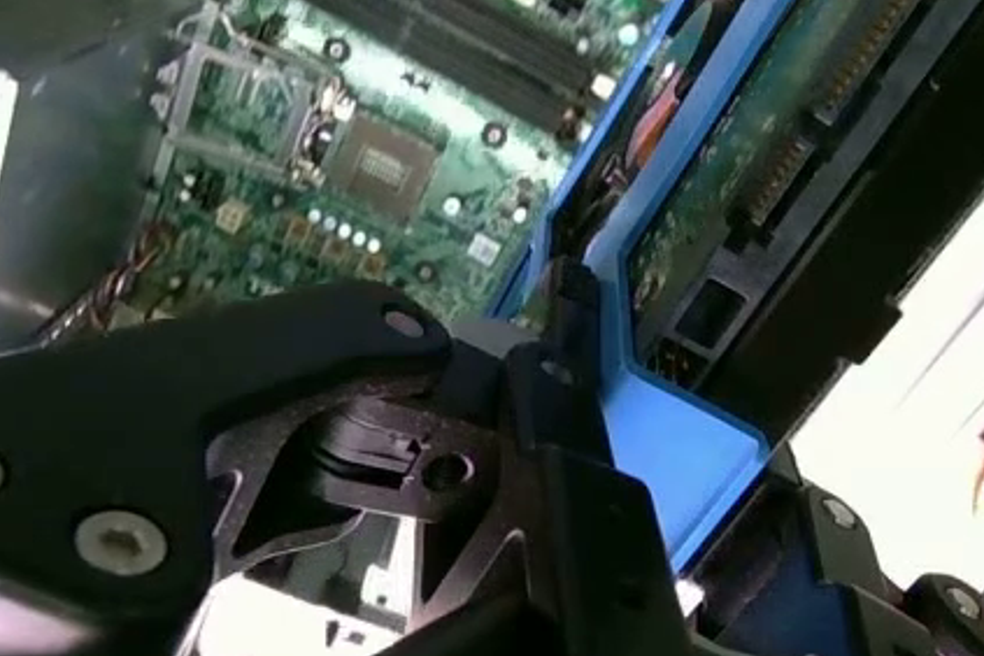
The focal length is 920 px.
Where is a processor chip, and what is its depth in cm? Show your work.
Pixel: (382, 168)
Edges: (339, 145), (425, 188)
Apparent size = √((425 - 339)² + (188 - 145)²) = 96 px
Actual size ≈ 4.2 cm
Distance = focal length · actual size / apparent size = 920 · 4.2 / 96 = 40.2 cm
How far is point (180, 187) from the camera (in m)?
0.420
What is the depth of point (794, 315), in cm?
13.3
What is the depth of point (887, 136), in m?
0.119
